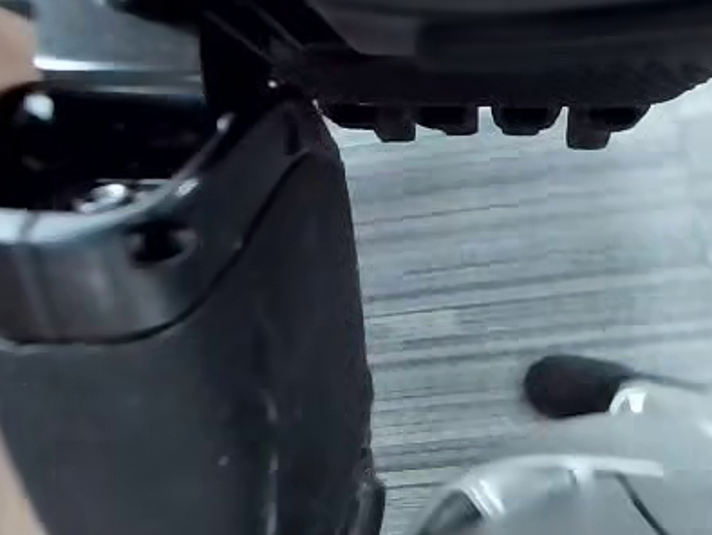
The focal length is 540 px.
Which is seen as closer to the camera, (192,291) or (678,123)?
(192,291)

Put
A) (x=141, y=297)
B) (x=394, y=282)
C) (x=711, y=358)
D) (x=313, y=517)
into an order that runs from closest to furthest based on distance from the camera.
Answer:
(x=141, y=297) → (x=313, y=517) → (x=711, y=358) → (x=394, y=282)

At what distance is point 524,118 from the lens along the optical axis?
0.092 m

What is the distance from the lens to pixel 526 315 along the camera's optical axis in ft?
1.938

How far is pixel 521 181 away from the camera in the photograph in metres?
0.634

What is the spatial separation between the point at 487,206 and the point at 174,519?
1.994 ft

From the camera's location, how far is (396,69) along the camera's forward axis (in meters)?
0.065

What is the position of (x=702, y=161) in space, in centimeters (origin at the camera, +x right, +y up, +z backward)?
(39.7, 12.1, -56.7)

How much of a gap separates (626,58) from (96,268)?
0.056 metres

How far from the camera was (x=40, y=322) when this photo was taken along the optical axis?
0.159 ft

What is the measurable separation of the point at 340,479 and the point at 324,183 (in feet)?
0.154

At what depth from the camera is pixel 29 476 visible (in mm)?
70

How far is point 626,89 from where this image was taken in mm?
65

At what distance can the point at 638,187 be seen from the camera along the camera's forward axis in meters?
0.584

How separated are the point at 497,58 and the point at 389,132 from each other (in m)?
0.051

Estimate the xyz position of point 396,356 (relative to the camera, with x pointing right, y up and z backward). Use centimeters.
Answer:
(4.8, -10.4, -62.9)

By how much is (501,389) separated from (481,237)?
17.7 cm

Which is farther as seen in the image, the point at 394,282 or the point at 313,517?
the point at 394,282

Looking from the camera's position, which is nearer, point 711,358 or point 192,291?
point 192,291

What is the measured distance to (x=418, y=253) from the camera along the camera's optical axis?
2.144 feet

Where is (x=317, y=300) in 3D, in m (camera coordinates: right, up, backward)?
(-0.005, -0.004, -0.070)

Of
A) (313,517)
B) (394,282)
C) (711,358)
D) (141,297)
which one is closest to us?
(141,297)

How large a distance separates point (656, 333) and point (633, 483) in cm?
50.7
